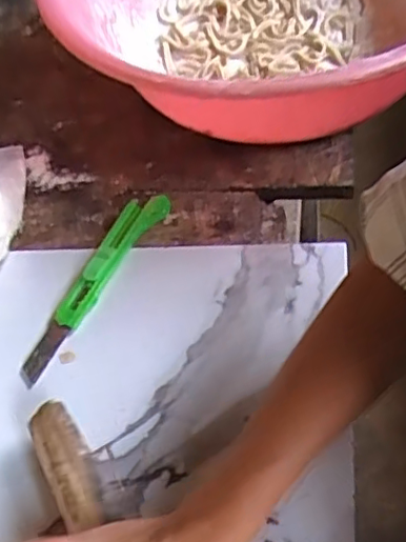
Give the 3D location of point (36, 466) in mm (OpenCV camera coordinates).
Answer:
(-120, 141, 450)

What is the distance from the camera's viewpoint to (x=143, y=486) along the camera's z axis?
428mm

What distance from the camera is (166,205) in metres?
0.571

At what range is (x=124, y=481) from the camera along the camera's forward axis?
43.1cm

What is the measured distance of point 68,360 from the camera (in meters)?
0.497

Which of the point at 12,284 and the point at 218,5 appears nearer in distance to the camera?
the point at 12,284

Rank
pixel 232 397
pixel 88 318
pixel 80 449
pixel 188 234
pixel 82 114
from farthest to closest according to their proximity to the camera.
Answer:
pixel 82 114
pixel 188 234
pixel 88 318
pixel 232 397
pixel 80 449

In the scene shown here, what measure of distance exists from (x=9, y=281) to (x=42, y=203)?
89mm

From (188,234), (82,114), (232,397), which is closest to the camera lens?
(232,397)

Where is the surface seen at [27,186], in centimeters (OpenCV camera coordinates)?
(-16.0, -7.4, 62.5)

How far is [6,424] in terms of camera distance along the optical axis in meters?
0.478

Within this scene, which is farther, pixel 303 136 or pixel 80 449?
pixel 303 136

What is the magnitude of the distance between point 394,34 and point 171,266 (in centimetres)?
34.5

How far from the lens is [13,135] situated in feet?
2.221

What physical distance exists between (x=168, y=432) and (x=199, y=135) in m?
0.291

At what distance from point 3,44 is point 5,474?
19.51 inches

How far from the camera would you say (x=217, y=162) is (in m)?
0.607

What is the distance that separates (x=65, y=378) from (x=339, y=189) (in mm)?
291

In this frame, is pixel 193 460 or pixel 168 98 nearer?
pixel 193 460

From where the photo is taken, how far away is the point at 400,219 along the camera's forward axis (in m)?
0.346

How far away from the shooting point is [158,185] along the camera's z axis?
0.612 m

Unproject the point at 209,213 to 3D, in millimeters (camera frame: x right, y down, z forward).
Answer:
(7, -49, 580)

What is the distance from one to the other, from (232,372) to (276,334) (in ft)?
0.150
